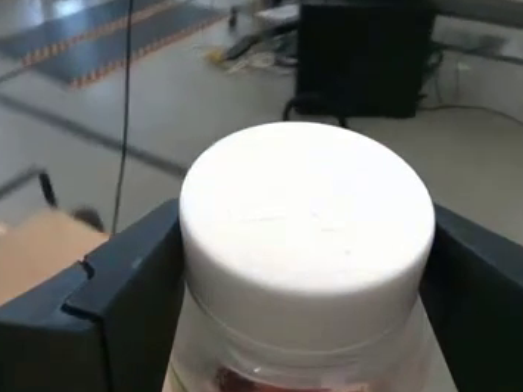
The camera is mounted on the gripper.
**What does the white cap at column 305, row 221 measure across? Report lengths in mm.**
45 millimetres

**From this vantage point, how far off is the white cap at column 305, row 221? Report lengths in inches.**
3.4 inches

